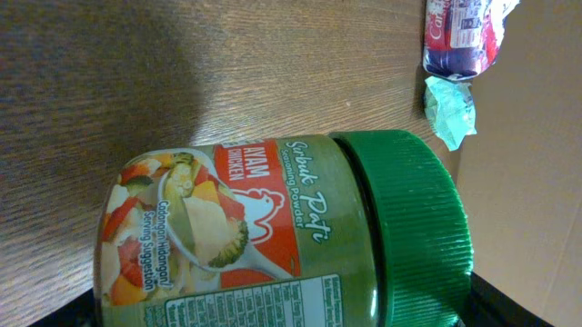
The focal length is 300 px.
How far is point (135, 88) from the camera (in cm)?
10.8
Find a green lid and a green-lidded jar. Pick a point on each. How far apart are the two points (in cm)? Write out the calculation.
Green lid: pixel (416, 207), depth ≈ 7.7 cm
Green-lidded jar: pixel (297, 231), depth ≈ 7.3 cm
Gap in the image plane ≈ 3.2 cm
Depth gap = 7.7 − 7.3 = 0.4 cm
Total distance = √(gap in the image plane² + depth gap²) = √(3.2² + 0.4²) = 3.2 cm
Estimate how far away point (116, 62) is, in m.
0.10
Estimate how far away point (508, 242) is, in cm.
55.1
